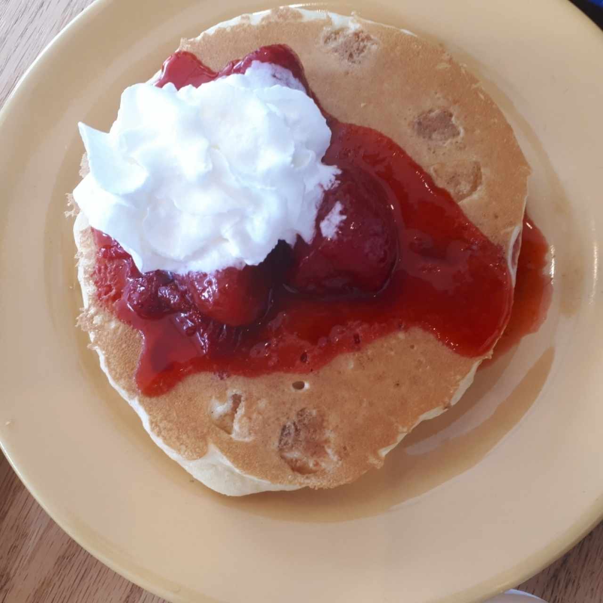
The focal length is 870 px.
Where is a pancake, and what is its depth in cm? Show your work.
Location: (381, 370)
Edge pixels: (240, 492), (428, 44)
Size in the image = √((428 - 240)² + (492 - 44)²) = 486 px
True size ≈ 15.2 cm
Distance = focal length × true size / size in the image = 870 × 15.2 / 486 = 27.2 cm
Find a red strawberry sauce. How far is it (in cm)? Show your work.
Location: (316, 310)
Edge pixels: (111, 310), (497, 247)
Size in the image = √((497 - 111)² + (310 - 247)²) = 391 px
True size ≈ 11.9 cm
Distance = focal length × true size / size in the image = 870 × 11.9 / 391 = 26.5 cm
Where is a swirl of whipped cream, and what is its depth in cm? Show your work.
Location: (207, 171)
Edge pixels: (77, 204), (329, 140)
Size in the image = √((329 - 77)² + (204 - 140)²) = 260 px
True size ≈ 7.3 cm
Distance = focal length × true size / size in the image = 870 × 7.3 / 260 = 24.4 cm
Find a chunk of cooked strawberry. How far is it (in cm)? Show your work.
Location: (347, 240)
Edge pixels: (322, 294), (376, 181)
Size in the image = √((376 - 322)² + (294 - 181)²) = 125 px
True size ≈ 3.6 cm
Distance = focal length × true size / size in the image = 870 × 3.6 / 125 = 25.1 cm
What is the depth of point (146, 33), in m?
0.31
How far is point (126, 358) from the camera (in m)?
0.28
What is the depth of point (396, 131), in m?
0.27
